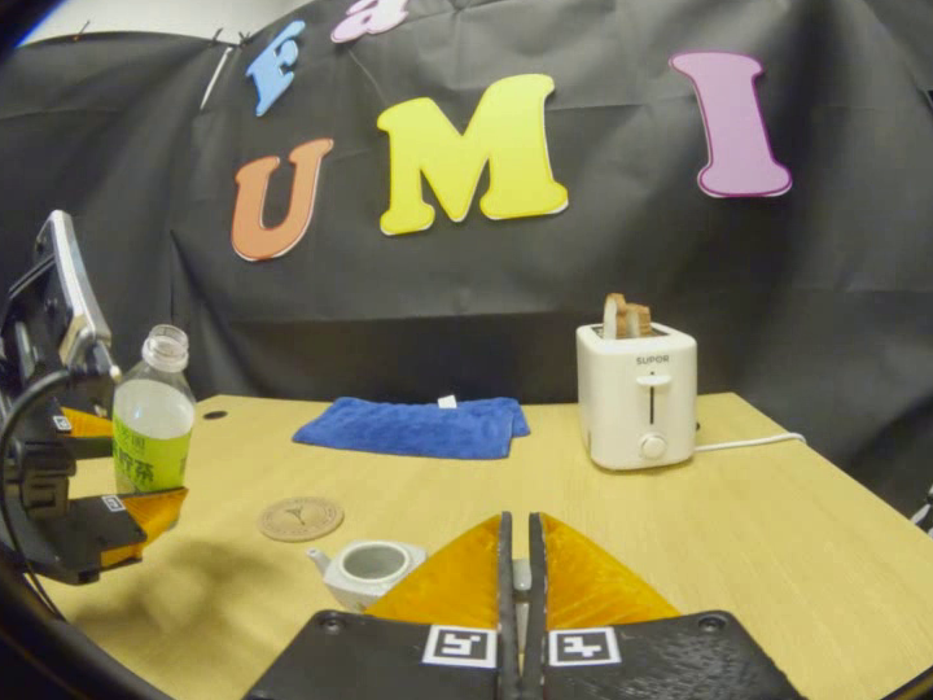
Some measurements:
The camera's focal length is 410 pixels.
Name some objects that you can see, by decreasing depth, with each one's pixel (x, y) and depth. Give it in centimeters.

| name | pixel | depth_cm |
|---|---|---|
| orange letter U | [252, 240] | 79.6 |
| yellow letter M | [504, 134] | 64.7 |
| blue towel | [486, 428] | 58.6 |
| white toaster | [636, 396] | 42.1 |
| round wooden coaster | [294, 519] | 32.8 |

